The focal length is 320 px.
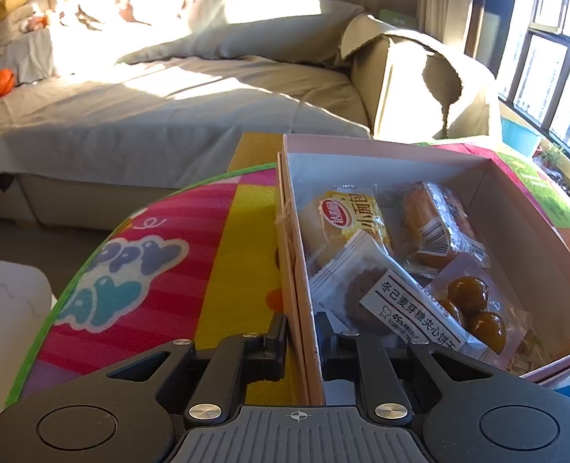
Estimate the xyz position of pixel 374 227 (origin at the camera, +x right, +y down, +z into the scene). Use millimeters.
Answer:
(57, -3, 195)

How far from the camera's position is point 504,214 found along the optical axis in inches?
8.70

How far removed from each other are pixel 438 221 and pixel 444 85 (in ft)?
1.638

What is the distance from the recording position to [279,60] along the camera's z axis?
104.5 centimetres

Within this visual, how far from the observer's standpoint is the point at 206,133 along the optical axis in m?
0.650

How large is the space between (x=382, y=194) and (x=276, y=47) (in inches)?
40.44

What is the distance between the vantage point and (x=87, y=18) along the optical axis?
90.8 centimetres

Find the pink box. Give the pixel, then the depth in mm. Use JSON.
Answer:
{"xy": [520, 235], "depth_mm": 201}

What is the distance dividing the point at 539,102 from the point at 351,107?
287.1cm

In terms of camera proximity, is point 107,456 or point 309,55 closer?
point 107,456

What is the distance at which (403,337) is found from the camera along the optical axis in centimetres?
14.5

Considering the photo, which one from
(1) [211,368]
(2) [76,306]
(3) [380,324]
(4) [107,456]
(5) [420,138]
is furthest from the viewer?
(5) [420,138]

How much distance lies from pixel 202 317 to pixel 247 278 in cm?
4.2

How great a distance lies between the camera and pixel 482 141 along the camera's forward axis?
463 millimetres

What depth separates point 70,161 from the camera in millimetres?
699

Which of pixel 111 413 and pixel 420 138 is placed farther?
pixel 420 138

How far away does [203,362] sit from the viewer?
3.28 inches

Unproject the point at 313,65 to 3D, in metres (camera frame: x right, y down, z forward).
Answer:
(0.097, -0.604, 1.038)
